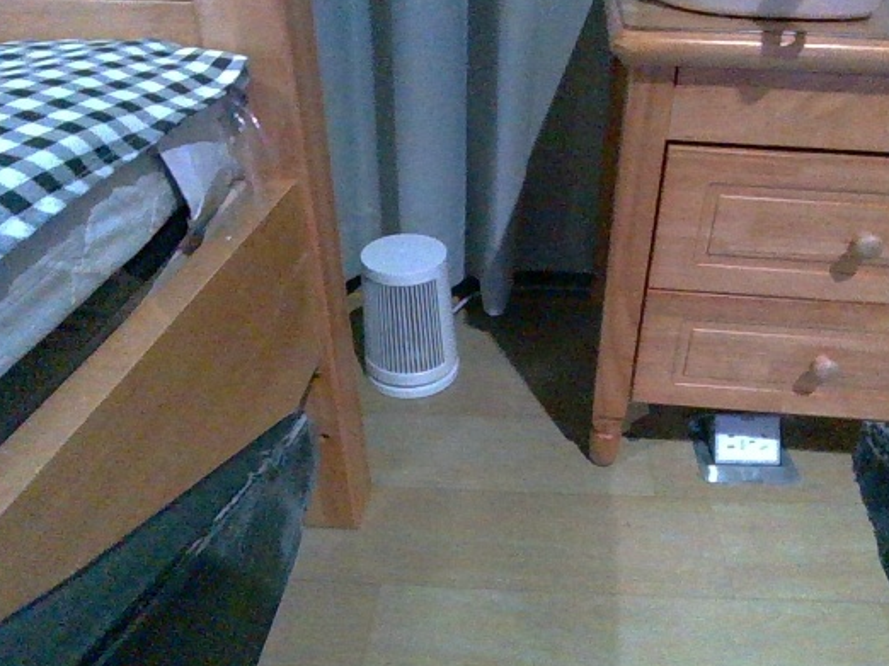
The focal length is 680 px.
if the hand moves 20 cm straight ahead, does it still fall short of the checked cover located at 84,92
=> yes
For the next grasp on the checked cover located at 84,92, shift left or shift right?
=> left
